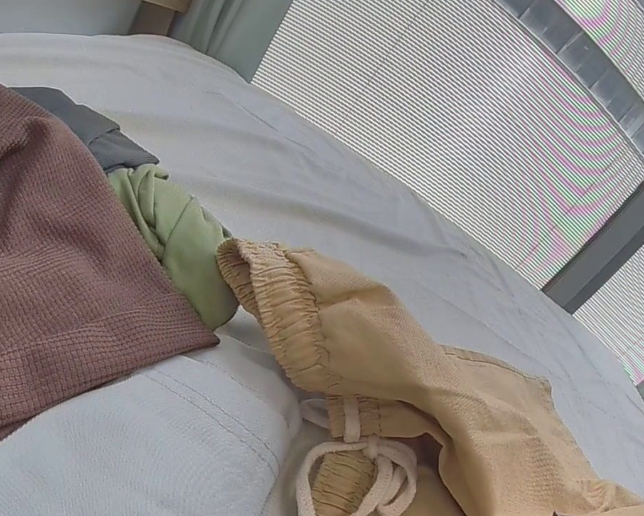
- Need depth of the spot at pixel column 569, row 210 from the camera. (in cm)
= 120.1
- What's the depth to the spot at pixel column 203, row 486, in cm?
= 12.4
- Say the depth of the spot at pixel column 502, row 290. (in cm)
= 75.4
